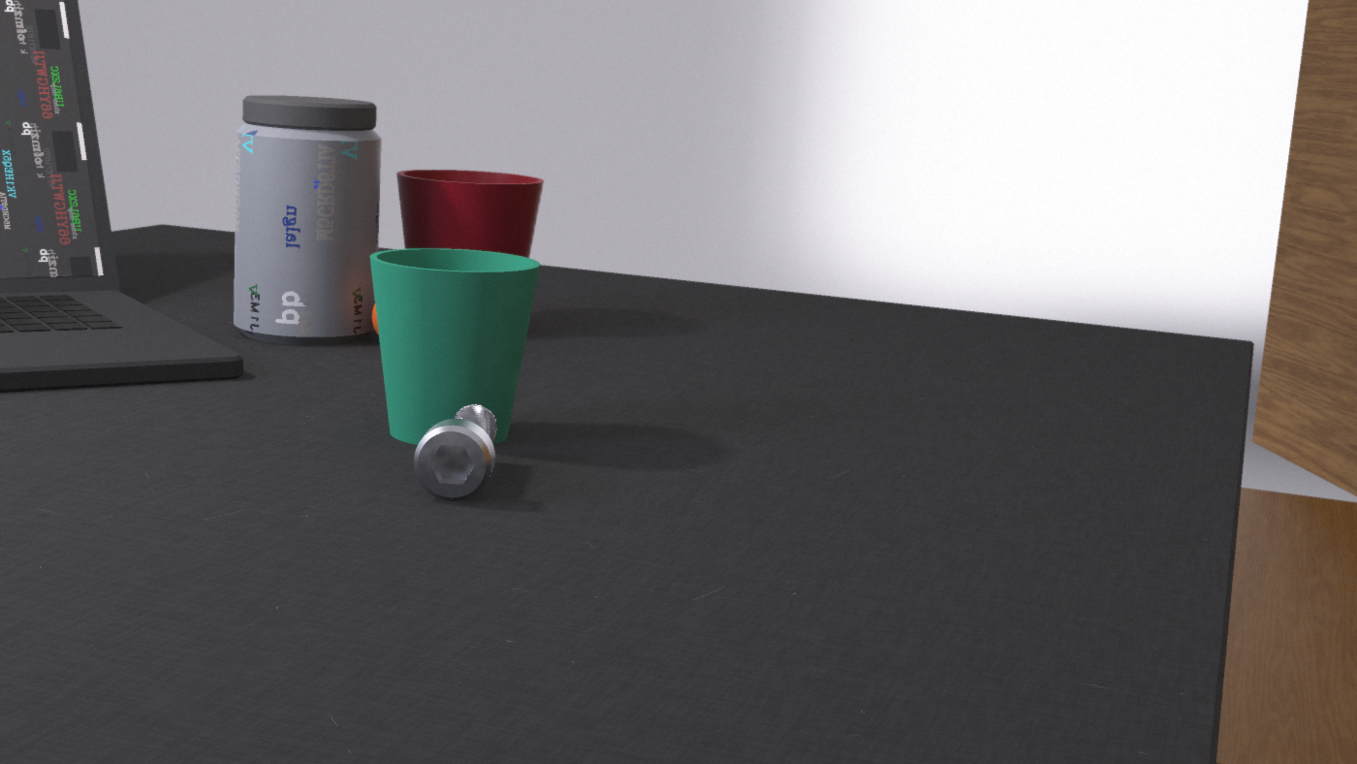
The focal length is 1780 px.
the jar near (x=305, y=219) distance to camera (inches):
39.3
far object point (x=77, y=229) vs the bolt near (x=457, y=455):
point (x=77, y=229)
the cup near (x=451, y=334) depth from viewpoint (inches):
30.7
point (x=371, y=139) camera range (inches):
40.0
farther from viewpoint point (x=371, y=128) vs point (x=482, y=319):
point (x=371, y=128)
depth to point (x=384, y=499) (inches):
27.8
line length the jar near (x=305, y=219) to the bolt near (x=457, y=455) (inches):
13.1
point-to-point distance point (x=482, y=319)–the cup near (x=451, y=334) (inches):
0.6
